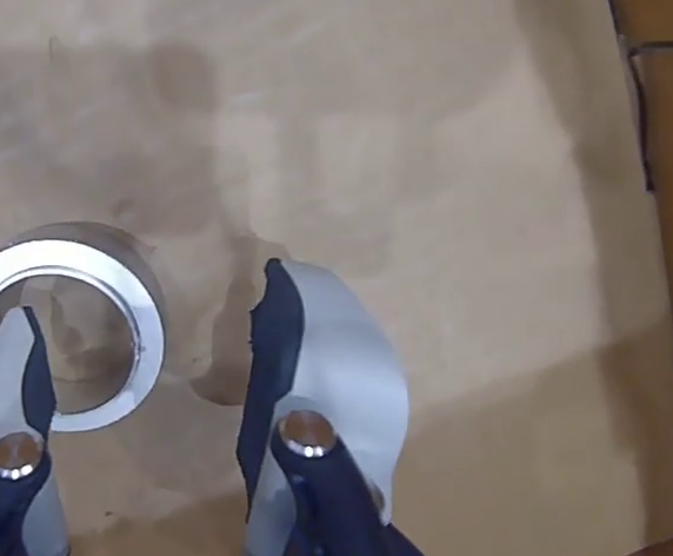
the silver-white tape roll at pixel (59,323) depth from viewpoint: 122 mm.
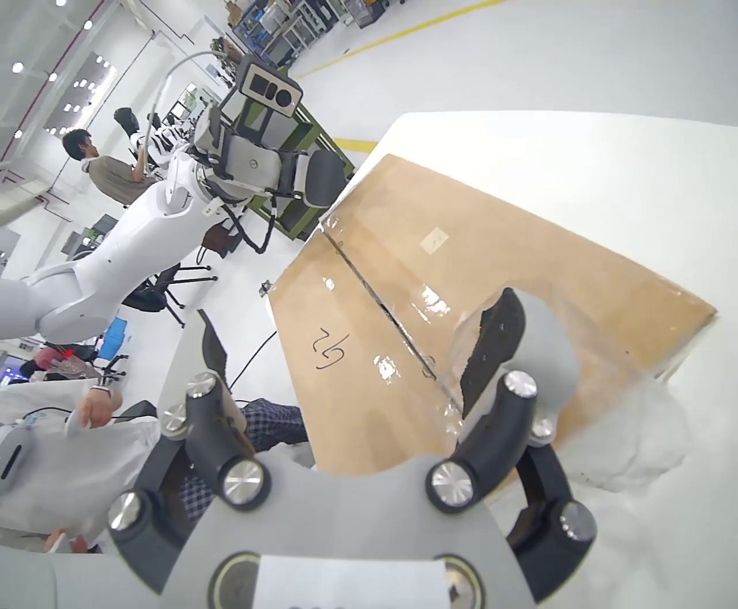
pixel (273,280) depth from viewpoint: 2014 mm.
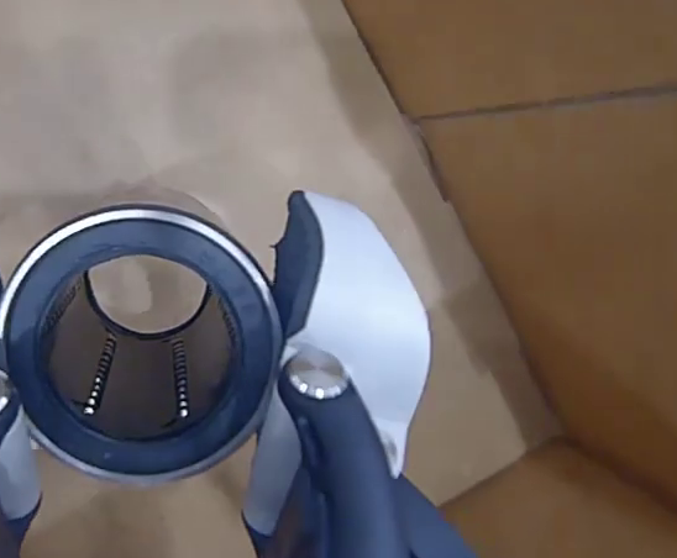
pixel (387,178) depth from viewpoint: 229 mm.
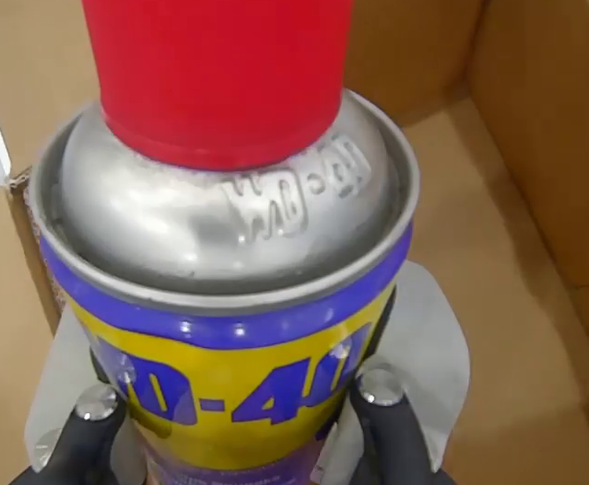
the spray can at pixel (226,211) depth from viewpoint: 61 mm.
